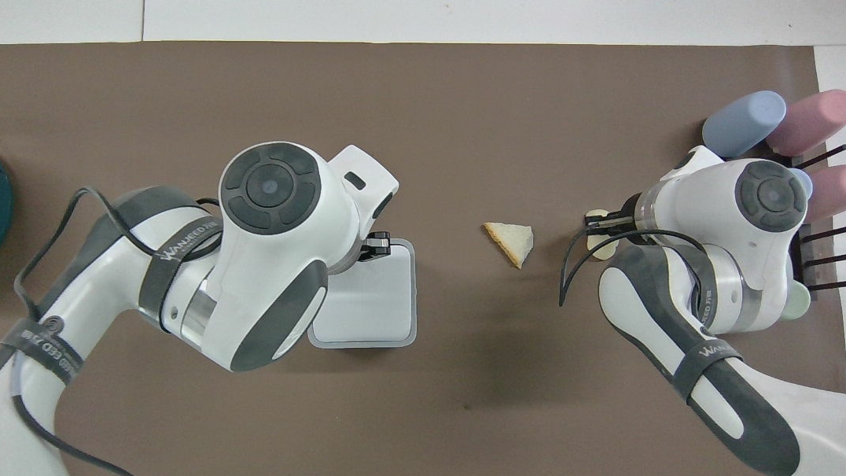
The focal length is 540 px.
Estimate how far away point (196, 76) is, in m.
0.89
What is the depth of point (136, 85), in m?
0.89
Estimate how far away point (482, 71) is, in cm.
89.0
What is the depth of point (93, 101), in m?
0.89
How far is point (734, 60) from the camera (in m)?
0.89
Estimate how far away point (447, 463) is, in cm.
82.5
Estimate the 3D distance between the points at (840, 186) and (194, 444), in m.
1.01
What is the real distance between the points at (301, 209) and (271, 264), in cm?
4.5
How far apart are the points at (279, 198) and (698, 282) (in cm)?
41.8
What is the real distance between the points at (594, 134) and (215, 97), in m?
0.62
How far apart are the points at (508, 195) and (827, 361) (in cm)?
55.7
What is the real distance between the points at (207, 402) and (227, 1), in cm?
66.6
